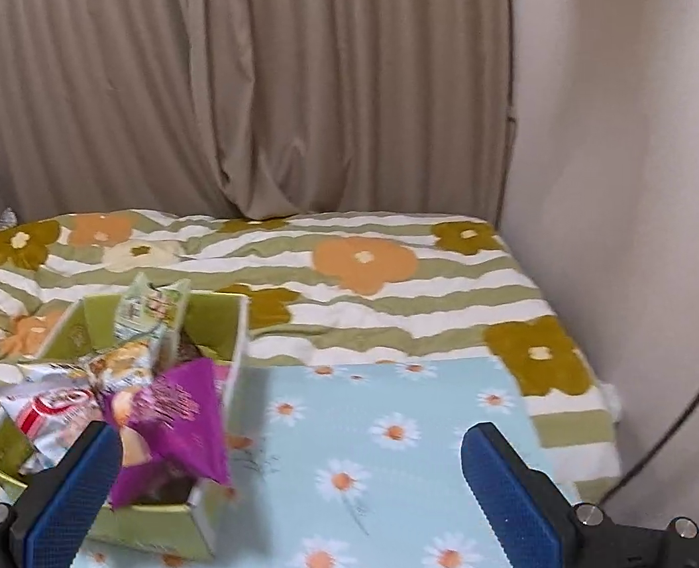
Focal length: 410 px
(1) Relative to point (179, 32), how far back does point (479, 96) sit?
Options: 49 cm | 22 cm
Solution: 22 cm
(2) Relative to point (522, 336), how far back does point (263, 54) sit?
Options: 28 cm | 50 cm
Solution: 28 cm
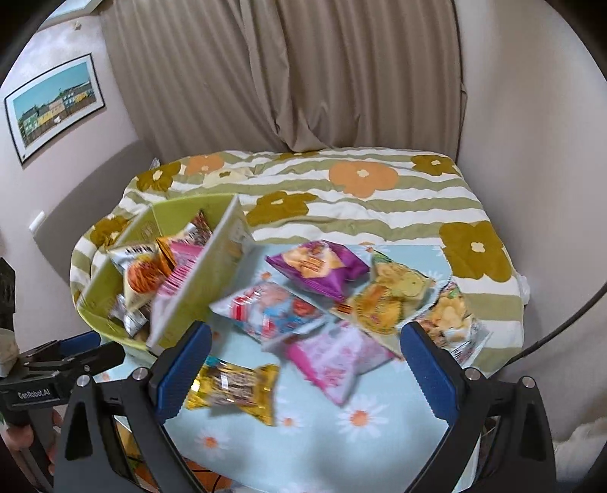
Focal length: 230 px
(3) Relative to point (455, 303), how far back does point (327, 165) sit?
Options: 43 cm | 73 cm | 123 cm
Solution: 73 cm
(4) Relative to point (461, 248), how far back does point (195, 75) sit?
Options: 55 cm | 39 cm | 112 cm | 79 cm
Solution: 39 cm
